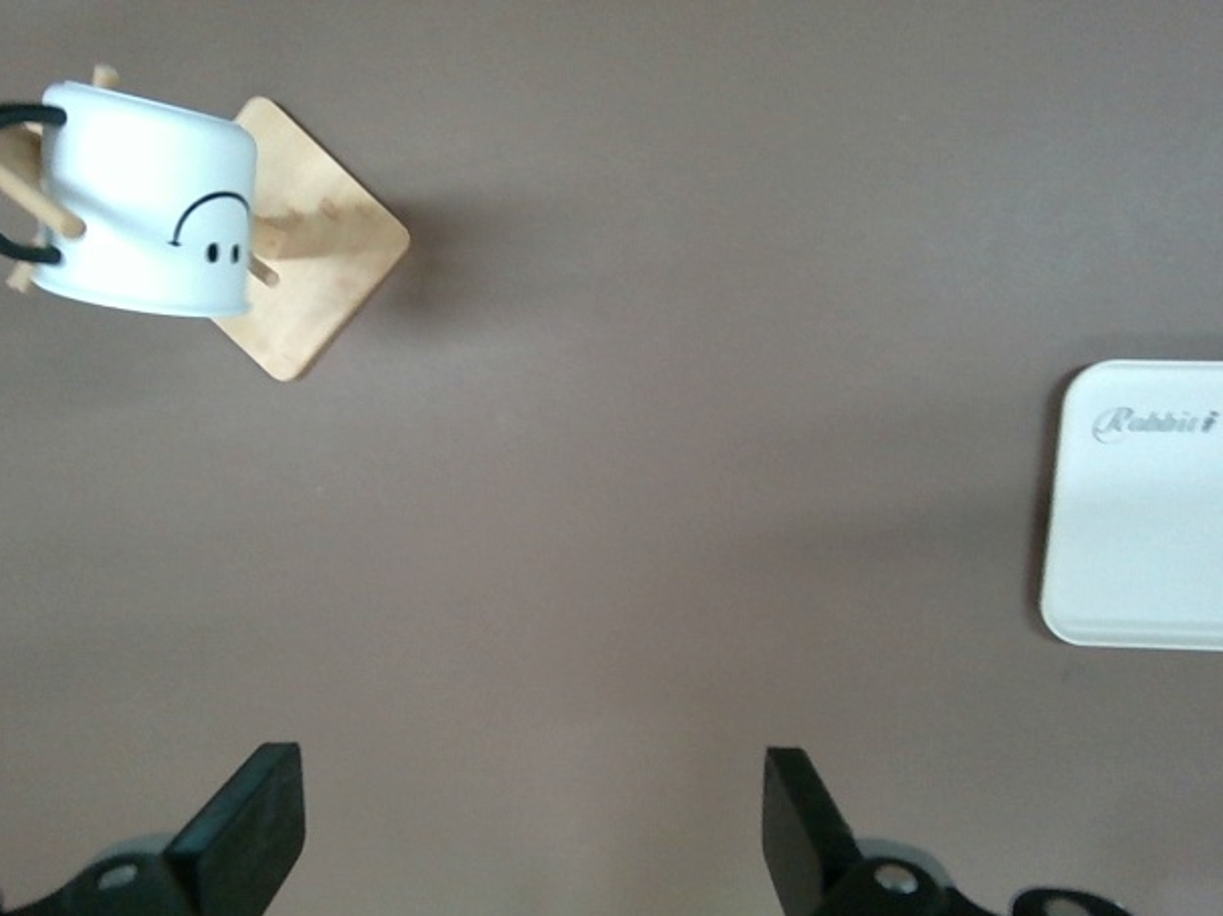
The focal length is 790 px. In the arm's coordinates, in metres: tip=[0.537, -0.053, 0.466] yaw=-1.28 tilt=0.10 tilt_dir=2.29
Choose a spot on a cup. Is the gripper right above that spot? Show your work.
Cup: pixel (158, 176)
Spot straight below the gripper: (622, 495)
Offset right in the image: about -0.176 m
Offset up in the image: about 0.173 m
Image right, in the arm's axes = (cos(yaw), sin(yaw)) = (cos(-1.28), sin(-1.28)) = (0.287, -0.958)
Image up, in the arm's axes = (-sin(yaw), cos(yaw)) = (0.958, 0.287)
Move = offset right * image right + offset up * image up = -0.176 * (0.287, -0.958) + 0.173 * (0.958, 0.287) = (0.115, 0.218) m
Goal = tip + move = (0.537, -0.053) + (0.115, 0.218) = (0.652, 0.165) m
Distance to move = sqrt(0.115^2 + 0.218^2) = 0.246 m
Lined up (within 0.02 m)? 0.246 >= 0.02, so no
